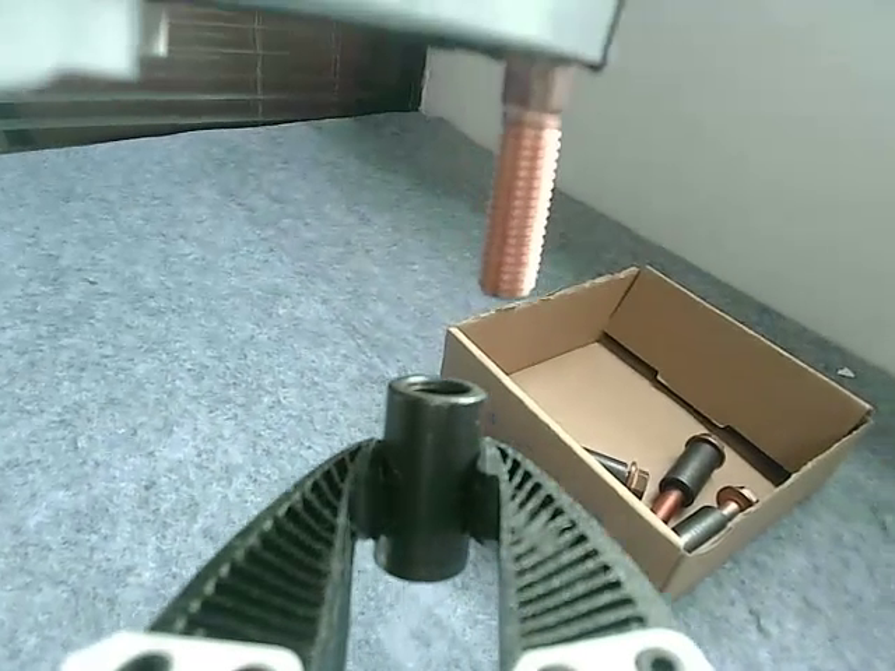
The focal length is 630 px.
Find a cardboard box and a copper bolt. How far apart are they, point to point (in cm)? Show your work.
Cardboard box: at (623, 366), depth ≈ 39.2 cm
Copper bolt: at (536, 84), depth ≈ 9.5 cm
Gap in the image plane ≈ 10.5 cm
Depth gap = 39.2 - 9.5 = 29.7 cm
Straight-line distance = √(gap in the image plane² + depth gap²) = √(10.5² + 29.7²) = 31.5 cm
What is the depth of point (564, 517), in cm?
10.0
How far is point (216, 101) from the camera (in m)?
0.639
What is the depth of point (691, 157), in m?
0.502
